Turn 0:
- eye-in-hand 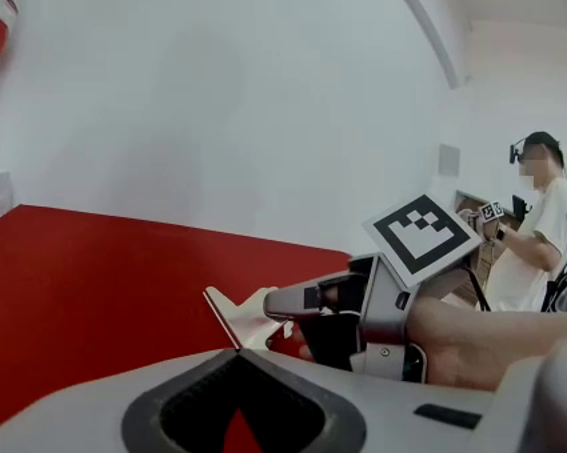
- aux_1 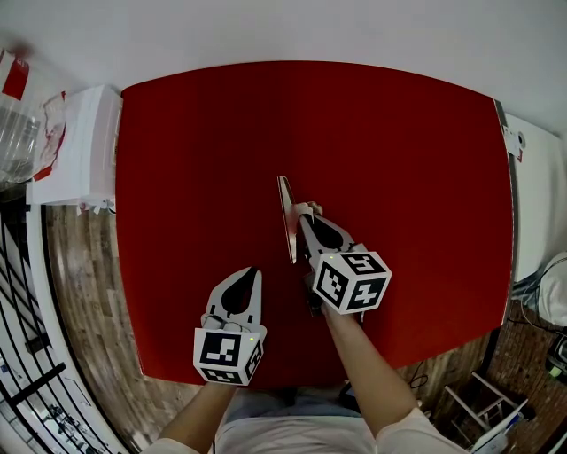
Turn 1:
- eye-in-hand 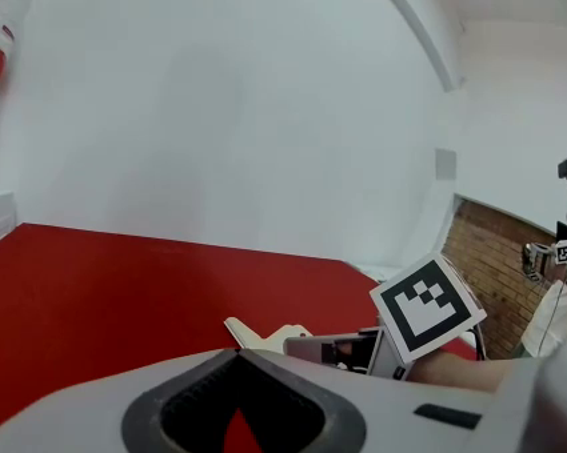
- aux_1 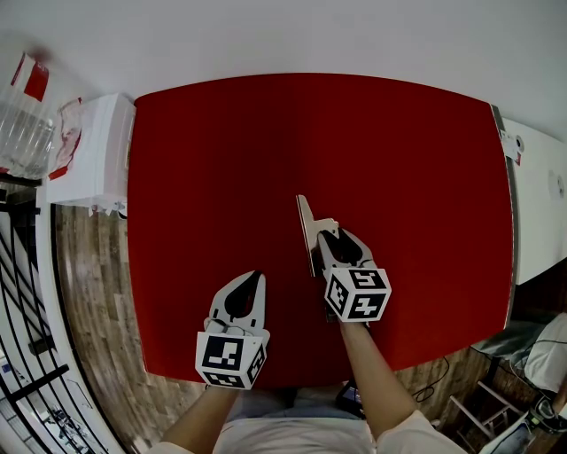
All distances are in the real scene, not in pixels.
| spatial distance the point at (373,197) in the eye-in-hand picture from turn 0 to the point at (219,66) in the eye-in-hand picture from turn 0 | 82.2 cm |
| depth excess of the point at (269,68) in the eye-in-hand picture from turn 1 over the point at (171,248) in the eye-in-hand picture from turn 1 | 7.2 cm |
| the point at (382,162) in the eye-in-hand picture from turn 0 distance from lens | 91.0 cm |
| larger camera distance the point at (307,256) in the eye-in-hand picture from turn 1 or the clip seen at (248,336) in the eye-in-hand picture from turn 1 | The point at (307,256) in the eye-in-hand picture from turn 1 |
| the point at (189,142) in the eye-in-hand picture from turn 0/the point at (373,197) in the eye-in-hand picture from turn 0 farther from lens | The point at (373,197) in the eye-in-hand picture from turn 0 |
